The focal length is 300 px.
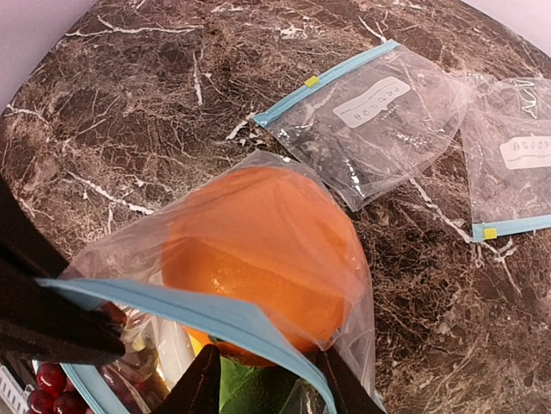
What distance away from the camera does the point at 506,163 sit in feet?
0.771

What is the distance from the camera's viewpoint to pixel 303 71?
29.1cm

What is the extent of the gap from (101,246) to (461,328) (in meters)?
0.343

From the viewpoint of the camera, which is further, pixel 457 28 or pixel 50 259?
pixel 457 28

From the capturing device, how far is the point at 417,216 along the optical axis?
23.8 centimetres

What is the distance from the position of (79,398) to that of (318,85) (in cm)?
32.1

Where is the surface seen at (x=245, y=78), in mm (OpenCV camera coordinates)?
(-23, -137, 294)

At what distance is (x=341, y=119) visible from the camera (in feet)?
0.856

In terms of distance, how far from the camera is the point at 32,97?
13.44 inches

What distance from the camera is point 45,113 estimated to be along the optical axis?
324mm

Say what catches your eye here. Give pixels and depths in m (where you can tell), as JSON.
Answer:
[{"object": "light blue zipper", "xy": [198, 316], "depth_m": 0.052}, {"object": "clear zip-top bag", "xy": [128, 246]}, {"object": "round orange", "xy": [258, 250]}]

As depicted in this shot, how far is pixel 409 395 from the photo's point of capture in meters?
0.196

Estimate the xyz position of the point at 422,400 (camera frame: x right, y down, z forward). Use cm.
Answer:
(13.3, 16.6, 19.3)

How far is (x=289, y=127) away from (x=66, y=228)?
257 mm

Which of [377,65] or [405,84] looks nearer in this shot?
[405,84]

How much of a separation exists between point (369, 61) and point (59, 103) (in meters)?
0.404

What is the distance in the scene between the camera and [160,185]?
27.0 cm

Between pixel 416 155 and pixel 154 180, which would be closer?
pixel 416 155
